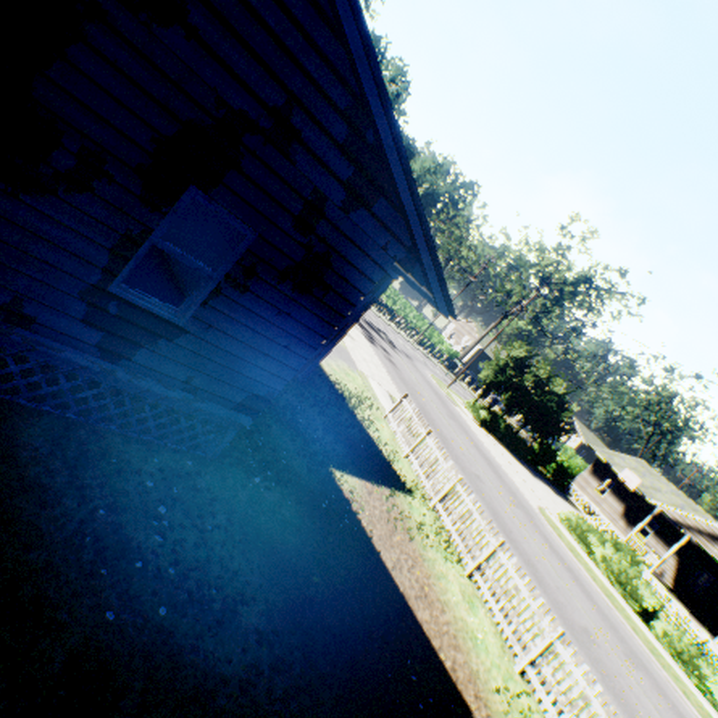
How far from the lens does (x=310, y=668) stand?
6.47 metres

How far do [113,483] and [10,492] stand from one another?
1.29 meters

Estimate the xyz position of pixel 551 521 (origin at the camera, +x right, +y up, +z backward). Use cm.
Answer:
(1022, -863, -2721)

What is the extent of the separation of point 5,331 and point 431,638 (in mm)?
8098

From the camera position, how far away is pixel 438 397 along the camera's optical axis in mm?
34610

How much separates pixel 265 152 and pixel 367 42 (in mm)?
1644

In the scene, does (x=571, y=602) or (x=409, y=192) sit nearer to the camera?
(x=409, y=192)

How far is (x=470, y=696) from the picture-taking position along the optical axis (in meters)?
8.58

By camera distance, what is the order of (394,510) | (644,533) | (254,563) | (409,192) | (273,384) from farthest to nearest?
(644,533) > (394,510) > (273,384) > (254,563) > (409,192)

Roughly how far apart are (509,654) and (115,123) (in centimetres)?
1171

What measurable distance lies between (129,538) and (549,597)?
1453cm

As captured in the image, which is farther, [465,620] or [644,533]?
[644,533]

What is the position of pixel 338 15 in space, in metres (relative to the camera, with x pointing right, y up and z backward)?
(-0.20, 3.42, -5.09)

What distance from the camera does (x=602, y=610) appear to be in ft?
66.1

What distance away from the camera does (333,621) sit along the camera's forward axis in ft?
24.8

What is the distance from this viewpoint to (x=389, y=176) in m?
6.96

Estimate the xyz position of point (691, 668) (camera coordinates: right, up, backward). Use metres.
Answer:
(13.90, -12.92, -21.31)

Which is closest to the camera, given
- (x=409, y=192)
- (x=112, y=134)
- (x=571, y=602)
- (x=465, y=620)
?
(x=112, y=134)

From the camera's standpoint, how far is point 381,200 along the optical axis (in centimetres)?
717

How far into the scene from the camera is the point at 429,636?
9.17m

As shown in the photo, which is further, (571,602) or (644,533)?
(644,533)

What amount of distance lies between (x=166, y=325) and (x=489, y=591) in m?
9.64

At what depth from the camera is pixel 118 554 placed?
19.1ft
